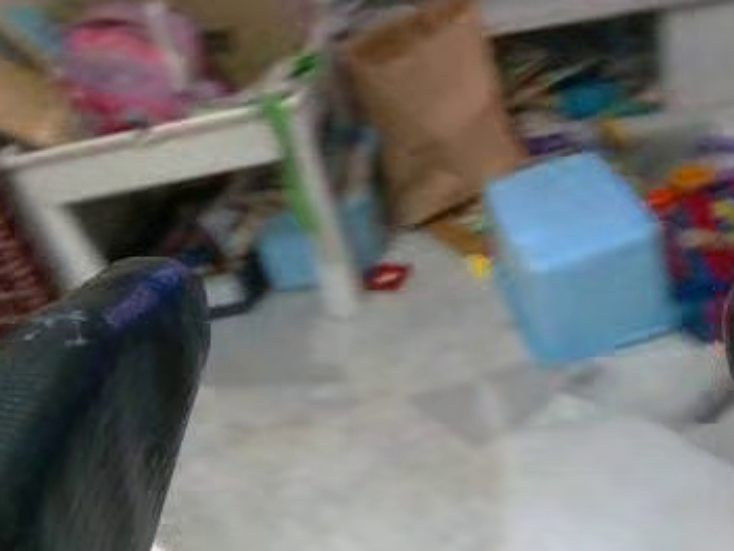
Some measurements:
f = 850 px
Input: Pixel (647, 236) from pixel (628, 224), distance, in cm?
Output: ~3.3 centimeters
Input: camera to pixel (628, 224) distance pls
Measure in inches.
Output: ~43.3 inches
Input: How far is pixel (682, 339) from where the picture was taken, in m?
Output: ~1.132 meters
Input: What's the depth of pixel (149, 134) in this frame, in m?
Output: ~1.180 meters
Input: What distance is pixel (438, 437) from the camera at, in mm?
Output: ~1099 millimeters
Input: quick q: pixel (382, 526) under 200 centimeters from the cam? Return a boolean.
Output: true
